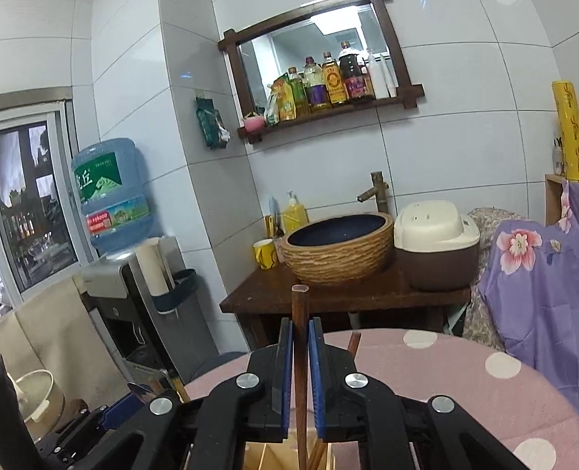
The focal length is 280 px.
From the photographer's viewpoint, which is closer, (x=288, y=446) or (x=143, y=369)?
(x=288, y=446)

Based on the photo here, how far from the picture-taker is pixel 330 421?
2.46 inches

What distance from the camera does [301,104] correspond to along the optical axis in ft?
3.291

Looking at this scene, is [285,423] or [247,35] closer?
[285,423]

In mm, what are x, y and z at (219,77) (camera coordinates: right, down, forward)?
(-312, -699, 1071)

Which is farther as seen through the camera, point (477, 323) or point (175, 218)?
point (175, 218)

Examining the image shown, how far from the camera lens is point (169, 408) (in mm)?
61

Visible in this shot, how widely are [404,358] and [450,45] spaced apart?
43.54 inches

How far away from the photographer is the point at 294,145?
113.8 centimetres

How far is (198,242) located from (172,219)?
0.136m

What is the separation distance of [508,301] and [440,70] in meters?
0.856

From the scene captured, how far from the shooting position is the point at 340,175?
1.112 meters

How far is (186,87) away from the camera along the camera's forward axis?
2.900 ft

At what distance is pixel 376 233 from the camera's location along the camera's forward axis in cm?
76.3

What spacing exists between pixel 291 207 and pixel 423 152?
580mm

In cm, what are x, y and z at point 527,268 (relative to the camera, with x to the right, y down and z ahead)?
(58.2, 7.0, 49.9)

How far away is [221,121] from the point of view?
39.07 inches

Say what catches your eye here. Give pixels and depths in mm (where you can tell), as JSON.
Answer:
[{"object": "brown chopstick", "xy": [299, 312]}, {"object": "pink polka-dot cloth", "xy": [504, 398], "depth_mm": 278}]
